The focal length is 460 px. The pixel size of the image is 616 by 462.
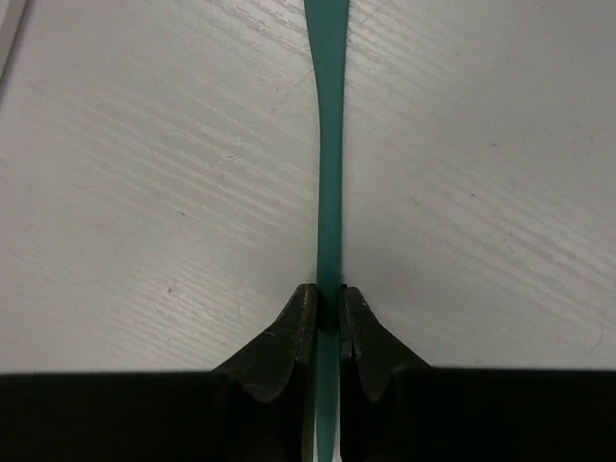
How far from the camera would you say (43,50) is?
14.1 centimetres

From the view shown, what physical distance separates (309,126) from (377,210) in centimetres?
3.3

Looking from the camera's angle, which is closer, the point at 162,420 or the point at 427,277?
the point at 162,420

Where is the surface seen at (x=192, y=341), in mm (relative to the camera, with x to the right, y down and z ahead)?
(-38, 37, 154)

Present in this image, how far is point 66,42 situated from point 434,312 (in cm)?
14.1

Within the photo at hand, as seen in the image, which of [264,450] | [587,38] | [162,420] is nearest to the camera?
[162,420]

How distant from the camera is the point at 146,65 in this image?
14.0 centimetres

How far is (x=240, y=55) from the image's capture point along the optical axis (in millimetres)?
138

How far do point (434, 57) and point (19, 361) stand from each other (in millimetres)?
168

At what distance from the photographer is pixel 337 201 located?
0.143 m

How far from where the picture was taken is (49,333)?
15.6 centimetres

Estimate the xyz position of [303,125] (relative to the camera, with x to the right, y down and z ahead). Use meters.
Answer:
(-0.001, -0.032, 0.140)

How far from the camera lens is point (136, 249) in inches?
5.90

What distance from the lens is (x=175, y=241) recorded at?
14.9 cm

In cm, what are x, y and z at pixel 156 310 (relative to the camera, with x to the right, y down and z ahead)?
(-5.0, 2.6, 15.3)

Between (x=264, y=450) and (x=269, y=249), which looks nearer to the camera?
(x=264, y=450)

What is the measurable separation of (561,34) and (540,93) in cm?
1.8

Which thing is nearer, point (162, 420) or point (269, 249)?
point (162, 420)

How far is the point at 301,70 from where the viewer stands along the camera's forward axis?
13.8 cm

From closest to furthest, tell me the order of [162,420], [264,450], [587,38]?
1. [162,420]
2. [264,450]
3. [587,38]

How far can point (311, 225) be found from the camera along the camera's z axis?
145 millimetres

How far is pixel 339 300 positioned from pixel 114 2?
0.111 metres

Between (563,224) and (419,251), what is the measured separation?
0.151 ft
